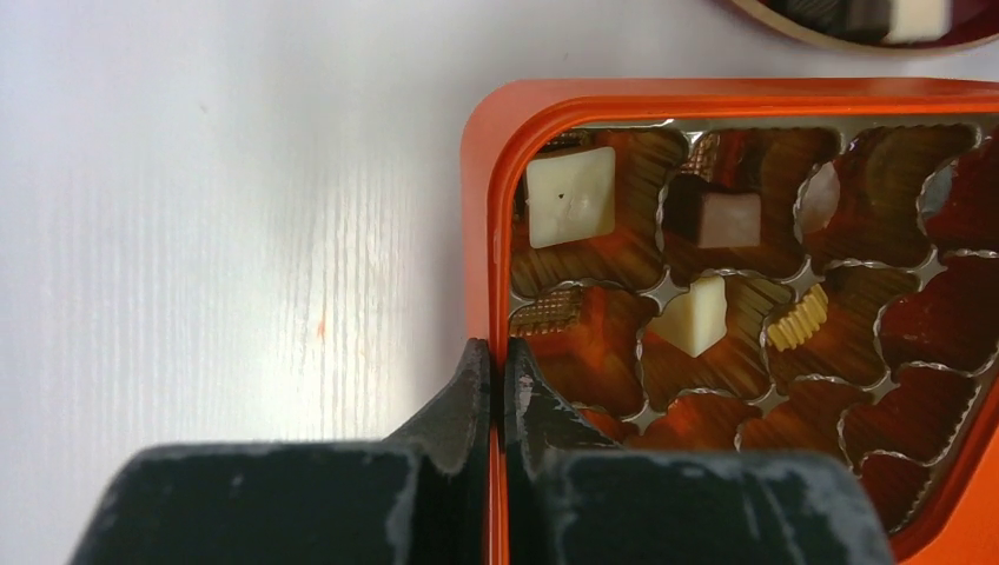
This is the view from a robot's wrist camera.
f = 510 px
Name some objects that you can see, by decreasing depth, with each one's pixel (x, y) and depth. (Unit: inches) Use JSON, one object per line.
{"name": "yellow ridged piece", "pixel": [792, 330], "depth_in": 7.2}
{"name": "white chocolate piece", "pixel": [694, 320], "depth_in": 6.8}
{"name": "brown chocolate piece", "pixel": [707, 214], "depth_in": 6.3}
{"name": "white chocolate piece", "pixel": [570, 195], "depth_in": 6.3}

